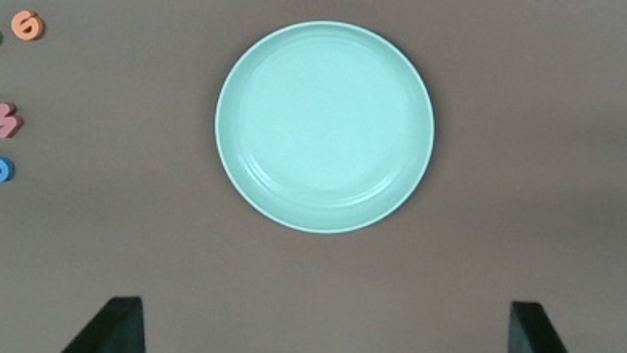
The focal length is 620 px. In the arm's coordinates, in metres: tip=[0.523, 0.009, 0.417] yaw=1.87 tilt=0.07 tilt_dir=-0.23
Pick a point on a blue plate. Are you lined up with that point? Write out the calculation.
Blue plate: pixel (324, 111)
Going straight down, the gripper lands at: (371, 76)
Offset right in the picture ≈ -0.044 m
Offset up in the picture ≈ -0.033 m
Picture right, in the arm's axes = (cos(yaw), sin(yaw)) = (cos(1.87), sin(1.87)) = (-0.295, 0.956)
Picture up, in the arm's axes = (-sin(yaw), cos(yaw)) = (-0.956, -0.295)
Move = offset right * picture right + offset up * picture up = -0.044 * (-0.295, 0.956) + (-0.033) * (-0.956, -0.295) = (0.045, -0.032) m
Target = tip + move = (0.523, 0.009) + (0.045, -0.032) = (0.568, -0.023) m
Distance to move = sqrt(0.045^2 + (-0.032)^2) = 0.055 m
Lined up (within 0.02 m)? 0.055 >= 0.02, so no
